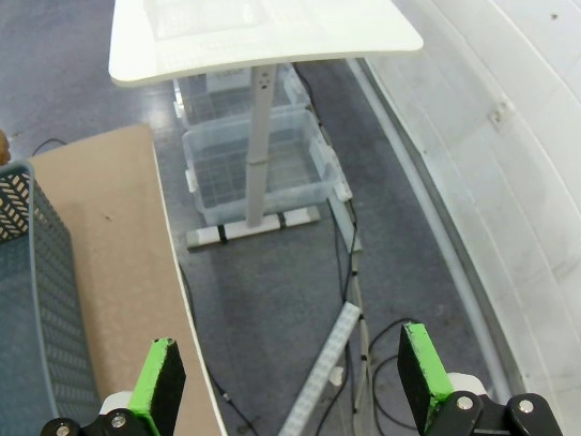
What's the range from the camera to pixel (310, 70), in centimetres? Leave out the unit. 187.2
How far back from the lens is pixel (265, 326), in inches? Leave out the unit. 50.6
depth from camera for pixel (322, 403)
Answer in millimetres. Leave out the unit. 1176
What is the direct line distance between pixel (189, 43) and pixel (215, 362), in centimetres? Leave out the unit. 98.4
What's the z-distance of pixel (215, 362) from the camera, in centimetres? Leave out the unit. 121.3
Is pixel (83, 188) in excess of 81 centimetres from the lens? No.
